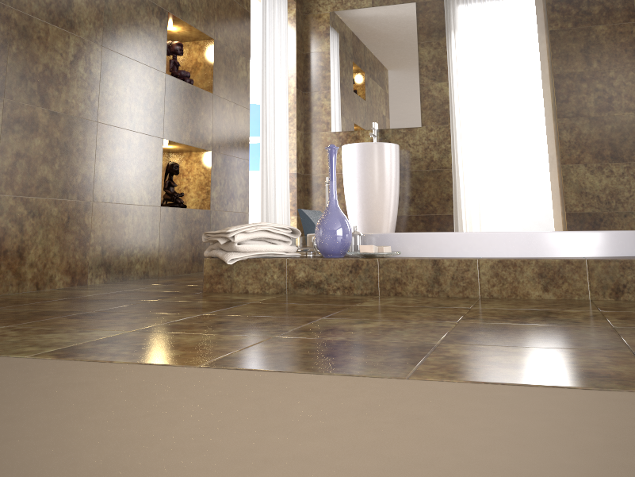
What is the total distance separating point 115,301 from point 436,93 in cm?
390

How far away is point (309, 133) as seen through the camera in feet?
19.3

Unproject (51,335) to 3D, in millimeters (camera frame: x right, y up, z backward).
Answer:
(-564, -198, -1524)

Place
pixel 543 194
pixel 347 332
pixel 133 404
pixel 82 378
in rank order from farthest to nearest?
pixel 543 194, pixel 347 332, pixel 82 378, pixel 133 404

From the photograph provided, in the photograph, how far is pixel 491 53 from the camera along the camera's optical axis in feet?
17.6

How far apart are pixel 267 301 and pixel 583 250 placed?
1.09 meters

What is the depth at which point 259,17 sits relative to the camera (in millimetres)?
5737

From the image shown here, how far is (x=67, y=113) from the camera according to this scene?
2858 millimetres

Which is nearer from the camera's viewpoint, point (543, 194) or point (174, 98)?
point (174, 98)

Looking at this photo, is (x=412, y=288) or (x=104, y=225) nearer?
(x=412, y=288)

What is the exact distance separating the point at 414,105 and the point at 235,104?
1.74m

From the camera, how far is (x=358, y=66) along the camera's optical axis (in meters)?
5.73

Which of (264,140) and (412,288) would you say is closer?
(412,288)

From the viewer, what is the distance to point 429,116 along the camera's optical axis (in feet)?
18.3

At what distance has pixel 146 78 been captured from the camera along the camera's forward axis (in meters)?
3.44

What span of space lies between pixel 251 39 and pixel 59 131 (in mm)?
3232

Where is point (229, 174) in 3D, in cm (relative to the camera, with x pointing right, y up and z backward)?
(-57, 41, -443)

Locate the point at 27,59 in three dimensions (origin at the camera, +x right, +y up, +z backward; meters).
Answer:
(-1.14, 0.69, -2.60)

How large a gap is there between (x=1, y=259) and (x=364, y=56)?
3.87 metres

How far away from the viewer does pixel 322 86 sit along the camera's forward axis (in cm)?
584

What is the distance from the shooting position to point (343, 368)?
44.6 inches

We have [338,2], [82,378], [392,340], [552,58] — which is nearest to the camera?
[82,378]

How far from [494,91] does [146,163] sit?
3076 mm
